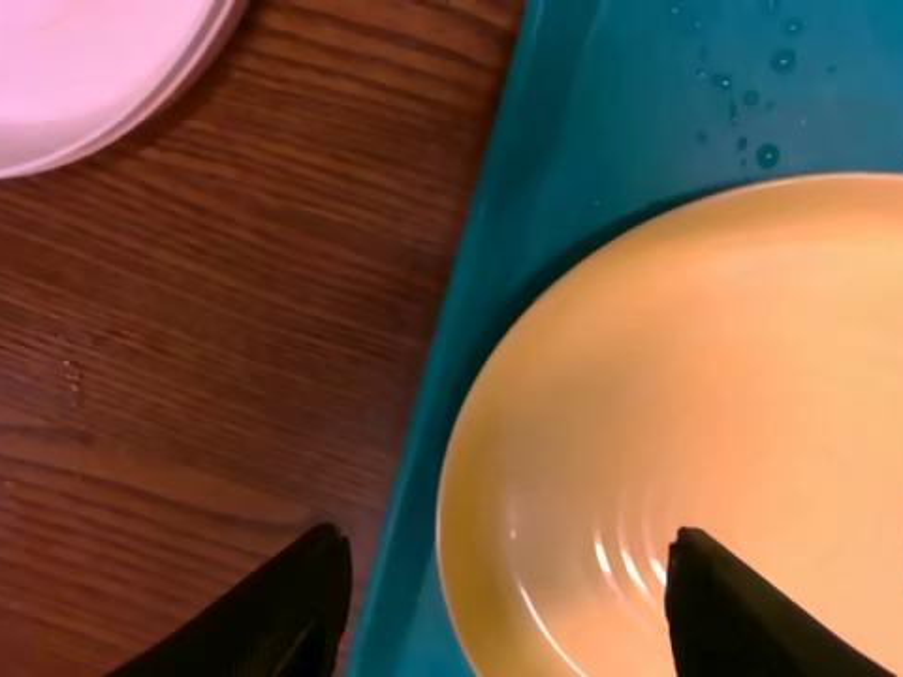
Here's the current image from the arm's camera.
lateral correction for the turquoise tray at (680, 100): right
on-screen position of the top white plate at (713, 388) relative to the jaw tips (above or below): above
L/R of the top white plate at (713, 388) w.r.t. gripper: right
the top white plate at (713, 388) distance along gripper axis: 64 mm
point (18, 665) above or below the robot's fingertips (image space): below
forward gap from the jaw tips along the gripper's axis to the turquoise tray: 89 mm
